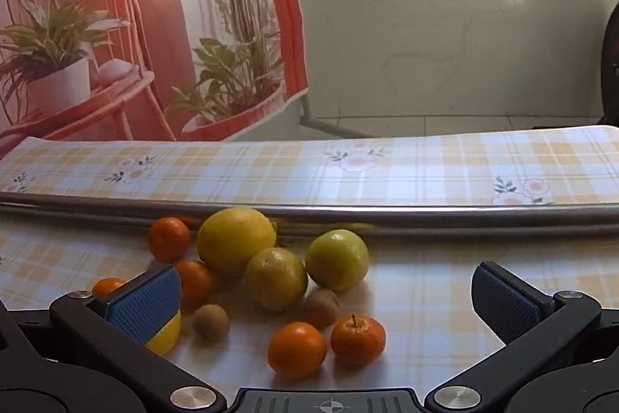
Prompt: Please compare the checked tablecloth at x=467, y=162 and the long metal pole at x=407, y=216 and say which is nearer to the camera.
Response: The long metal pole.

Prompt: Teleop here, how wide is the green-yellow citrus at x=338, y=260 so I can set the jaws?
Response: 46 mm.

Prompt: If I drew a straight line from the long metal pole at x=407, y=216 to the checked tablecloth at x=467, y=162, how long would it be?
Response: 137 mm.

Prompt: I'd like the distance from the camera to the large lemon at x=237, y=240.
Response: 335 mm.

